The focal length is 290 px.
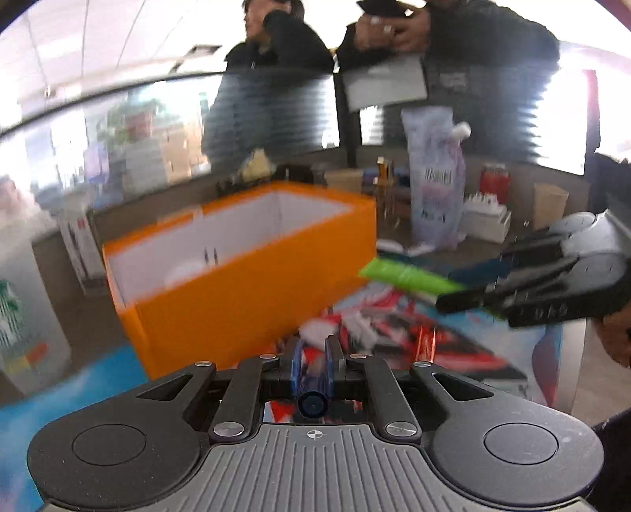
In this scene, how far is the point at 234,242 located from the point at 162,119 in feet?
0.975

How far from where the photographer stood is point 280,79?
0.582 m

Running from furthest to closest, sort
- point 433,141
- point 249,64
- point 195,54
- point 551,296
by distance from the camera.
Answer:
1. point 195,54
2. point 249,64
3. point 433,141
4. point 551,296

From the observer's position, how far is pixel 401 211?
55.8cm

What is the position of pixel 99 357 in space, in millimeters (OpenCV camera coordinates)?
(-264, 104, 276)

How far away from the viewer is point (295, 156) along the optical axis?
2.234ft

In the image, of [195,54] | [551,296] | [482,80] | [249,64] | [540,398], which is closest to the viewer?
[551,296]

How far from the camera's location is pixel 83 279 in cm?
40.1

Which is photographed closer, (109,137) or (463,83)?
(109,137)

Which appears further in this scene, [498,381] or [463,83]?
[463,83]

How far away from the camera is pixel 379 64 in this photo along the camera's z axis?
0.589 metres

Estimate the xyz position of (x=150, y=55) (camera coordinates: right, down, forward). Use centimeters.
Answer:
(-250.2, -327.0, 299.9)

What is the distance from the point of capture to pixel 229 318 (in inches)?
9.33

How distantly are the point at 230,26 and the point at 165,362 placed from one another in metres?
4.597

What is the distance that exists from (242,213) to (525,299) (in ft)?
1.272

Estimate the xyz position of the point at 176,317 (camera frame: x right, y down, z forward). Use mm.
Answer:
(-106, 35, 204)

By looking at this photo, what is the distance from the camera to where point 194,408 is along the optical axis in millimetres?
68

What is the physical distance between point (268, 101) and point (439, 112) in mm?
397

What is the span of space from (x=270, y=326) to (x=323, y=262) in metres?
0.082

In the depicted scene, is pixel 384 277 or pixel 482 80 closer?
pixel 384 277

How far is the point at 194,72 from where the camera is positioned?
448 mm

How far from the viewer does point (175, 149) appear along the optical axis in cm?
49.1

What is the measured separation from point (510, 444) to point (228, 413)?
0.219 feet
